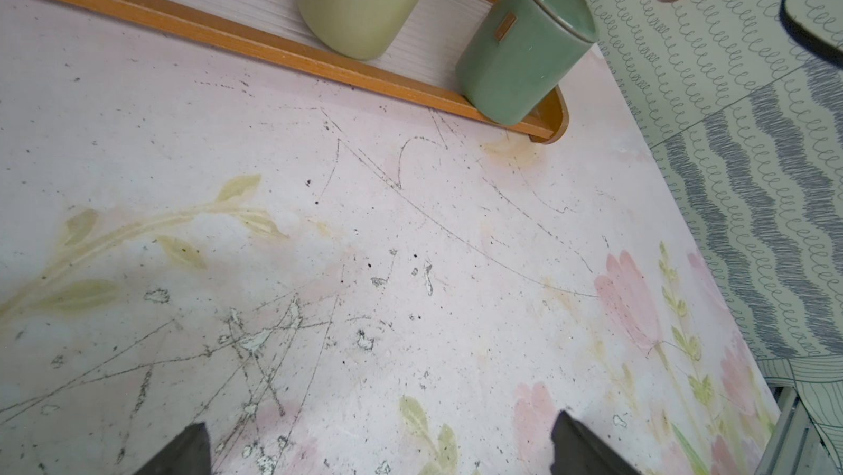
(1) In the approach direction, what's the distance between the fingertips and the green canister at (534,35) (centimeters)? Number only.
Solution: 22.9
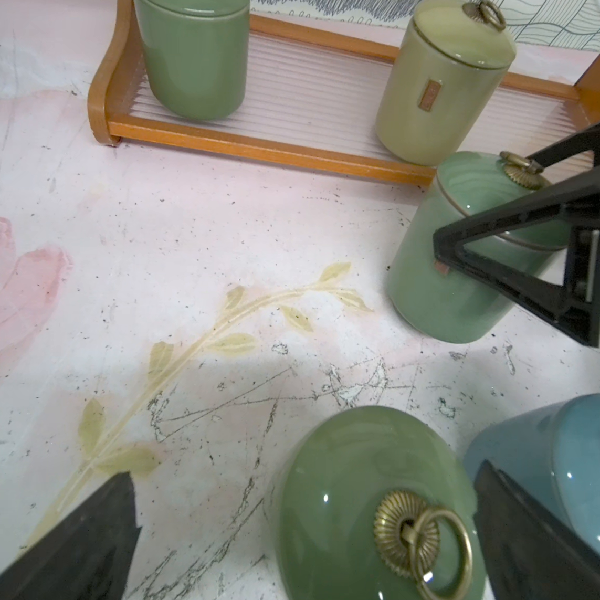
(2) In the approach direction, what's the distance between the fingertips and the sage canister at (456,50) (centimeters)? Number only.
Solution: 21.3
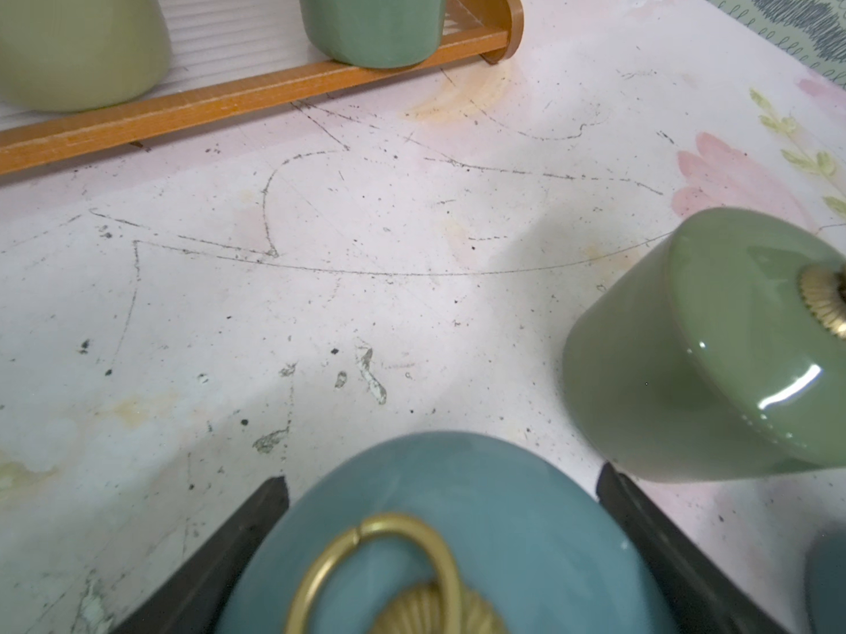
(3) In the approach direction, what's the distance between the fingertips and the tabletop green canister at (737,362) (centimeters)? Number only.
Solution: 1.5
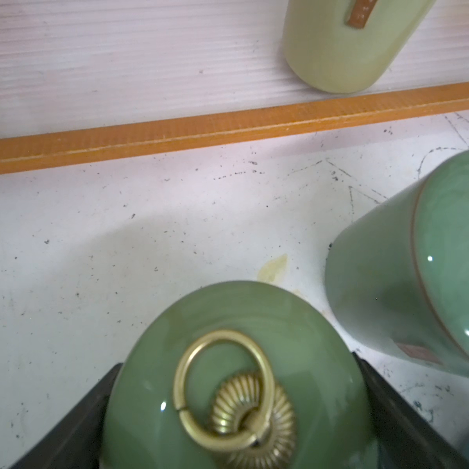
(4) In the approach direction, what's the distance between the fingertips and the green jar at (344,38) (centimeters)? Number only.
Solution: 11.0
